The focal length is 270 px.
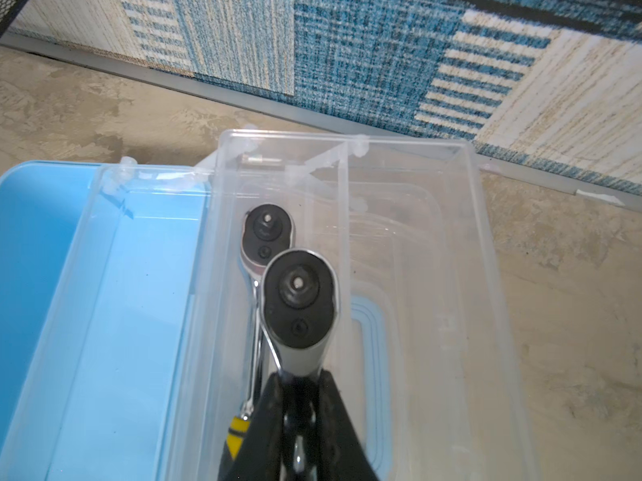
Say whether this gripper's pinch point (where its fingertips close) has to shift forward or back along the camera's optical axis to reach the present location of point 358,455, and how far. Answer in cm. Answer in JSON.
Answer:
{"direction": "back", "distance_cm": 3.1}

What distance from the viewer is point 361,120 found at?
0.328 m

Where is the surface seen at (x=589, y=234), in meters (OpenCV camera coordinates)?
(0.251, -0.005, 0.277)

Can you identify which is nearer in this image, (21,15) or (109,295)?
(109,295)

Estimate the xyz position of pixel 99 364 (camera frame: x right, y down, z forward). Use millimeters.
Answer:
(-179, 94, 205)

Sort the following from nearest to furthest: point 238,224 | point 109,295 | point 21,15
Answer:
point 238,224, point 109,295, point 21,15

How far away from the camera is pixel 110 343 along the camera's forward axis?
211 mm

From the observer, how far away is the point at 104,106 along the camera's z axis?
0.944 ft

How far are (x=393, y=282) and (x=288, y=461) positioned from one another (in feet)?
0.599

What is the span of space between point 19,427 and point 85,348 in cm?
6.2

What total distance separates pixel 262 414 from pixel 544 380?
0.837 ft

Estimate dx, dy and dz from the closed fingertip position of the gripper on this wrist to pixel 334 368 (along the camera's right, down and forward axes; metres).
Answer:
(0.019, 0.045, 0.123)

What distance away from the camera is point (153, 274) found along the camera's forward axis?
0.231m

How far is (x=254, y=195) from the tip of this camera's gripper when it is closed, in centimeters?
8.3

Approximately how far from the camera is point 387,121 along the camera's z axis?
1.057 feet

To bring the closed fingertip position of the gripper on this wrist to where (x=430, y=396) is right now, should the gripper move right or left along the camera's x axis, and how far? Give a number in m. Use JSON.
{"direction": "right", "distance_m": 0.093}

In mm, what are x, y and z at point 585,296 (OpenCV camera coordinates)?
(229, 45, 257)

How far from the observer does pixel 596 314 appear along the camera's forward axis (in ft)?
0.827

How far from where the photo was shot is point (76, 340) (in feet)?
0.685

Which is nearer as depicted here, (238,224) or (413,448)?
(238,224)

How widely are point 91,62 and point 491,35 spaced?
44.9 centimetres

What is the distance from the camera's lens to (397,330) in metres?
0.234

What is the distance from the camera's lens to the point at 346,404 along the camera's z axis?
0.696 ft

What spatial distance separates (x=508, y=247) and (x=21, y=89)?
1.813 feet

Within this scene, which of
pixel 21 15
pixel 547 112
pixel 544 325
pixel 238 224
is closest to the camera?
pixel 238 224

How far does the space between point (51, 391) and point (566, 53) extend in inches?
18.62

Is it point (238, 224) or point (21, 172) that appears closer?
point (238, 224)
